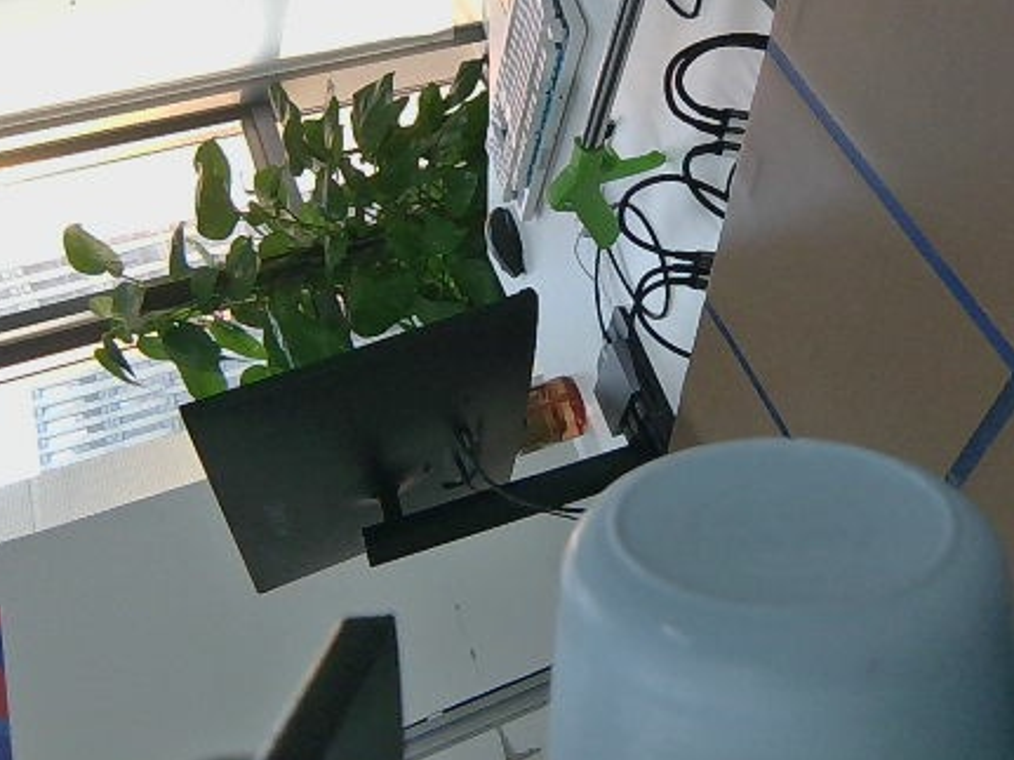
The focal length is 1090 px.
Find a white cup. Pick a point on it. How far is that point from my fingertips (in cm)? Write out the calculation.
Where the fingertips would meet: pixel (725, 634), depth ≈ 16.0 cm
White cup: pixel (784, 615), depth ≈ 11.9 cm
Ahead = object depth - fingertip depth = 11.9 - 16.0 = -4.1 cm
Right of the fingertips ≈ 0.3 cm
Down from the fingertips ≈ -1.7 cm
Straight-line distance = √(ahead² + right² + down²) = √((-4.1)² + 0.3² + (-1.7)²) = 4.4 cm
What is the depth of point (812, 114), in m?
0.60
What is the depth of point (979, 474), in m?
0.54
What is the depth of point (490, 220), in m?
1.59
